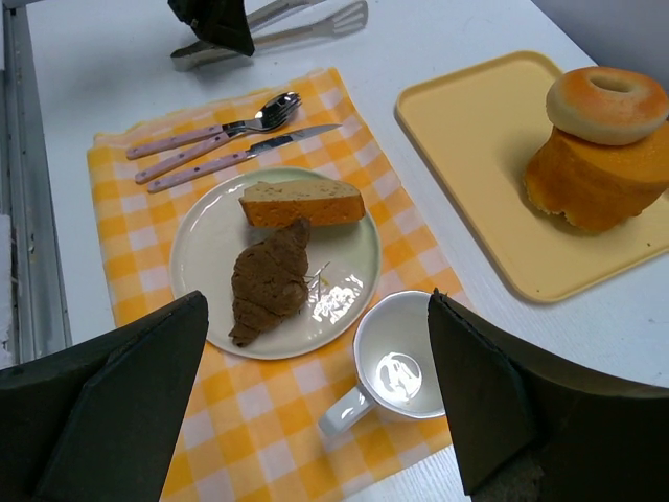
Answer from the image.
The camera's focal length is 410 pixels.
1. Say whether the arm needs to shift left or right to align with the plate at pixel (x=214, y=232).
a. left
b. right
a
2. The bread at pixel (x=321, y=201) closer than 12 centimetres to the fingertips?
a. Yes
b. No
b
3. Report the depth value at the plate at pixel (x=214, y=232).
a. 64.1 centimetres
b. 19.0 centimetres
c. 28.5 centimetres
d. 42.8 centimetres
d
